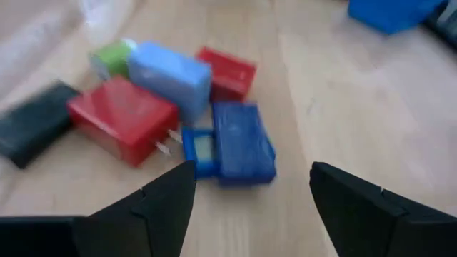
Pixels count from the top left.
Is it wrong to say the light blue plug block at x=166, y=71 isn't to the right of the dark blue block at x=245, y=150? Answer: no
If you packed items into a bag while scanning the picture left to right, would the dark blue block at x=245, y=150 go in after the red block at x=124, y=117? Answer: yes
